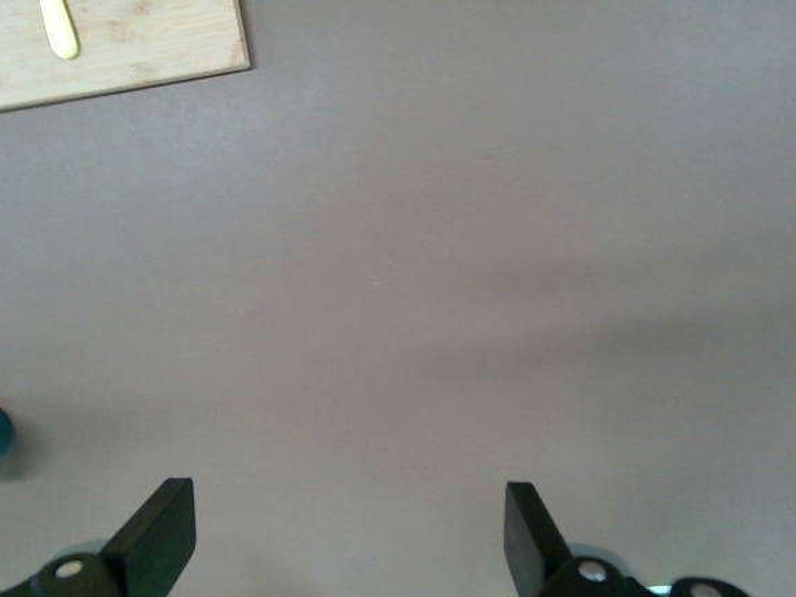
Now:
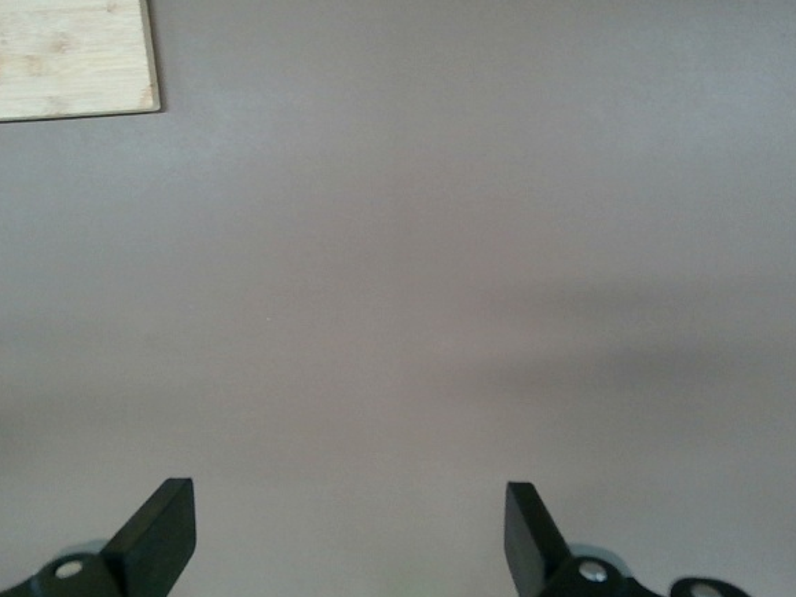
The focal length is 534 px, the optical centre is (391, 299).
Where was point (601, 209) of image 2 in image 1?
[733, 132]
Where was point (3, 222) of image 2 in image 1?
[94, 203]
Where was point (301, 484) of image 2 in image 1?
[418, 455]
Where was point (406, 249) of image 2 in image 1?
[520, 195]
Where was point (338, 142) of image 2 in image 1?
[443, 84]
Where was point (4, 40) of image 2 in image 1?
[85, 7]
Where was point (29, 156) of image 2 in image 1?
[116, 130]
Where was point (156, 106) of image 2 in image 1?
[246, 63]
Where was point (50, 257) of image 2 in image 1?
[144, 237]
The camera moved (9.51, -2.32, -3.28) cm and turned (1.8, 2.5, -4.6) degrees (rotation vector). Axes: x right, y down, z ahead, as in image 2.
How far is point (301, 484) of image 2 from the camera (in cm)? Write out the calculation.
In image 1: (418, 455)
Lens distortion: small
With the camera's turn undone = (418, 455) rotated by (-1.8, -2.5, 4.6) degrees = (381, 474)
Disparity in x = 381 − 301 = 80 px
Pixels from centre = 381 − 391 = -10 px
Depth = (focal length × move right − pixels from centre × move ahead) / disparity = (534 × 9.51 − (-10) × (-3.28)) / 80 = (5078.34 − 32.8) / 80 = 5045.54 / 80 = 63.1 cm
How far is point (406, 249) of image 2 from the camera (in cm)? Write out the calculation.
In image 1: (520, 195)
Lens distortion: small
With the camera's turn undone = (520, 195) rotated by (-1.8, -2.5, 4.6) degrees = (502, 223)
Disparity in x = 502 − 406 = 96 px
Pixels from centre = 502 − 391 = 111 px
Depth = (focal length × move right − pixels from centre × move ahead) / disparity = (534 × 9.51 − 111 × (-3.28)) / 96 = (5078.34 − (-364.08)) / 96 = 5442.42 / 96 = 56.7 cm
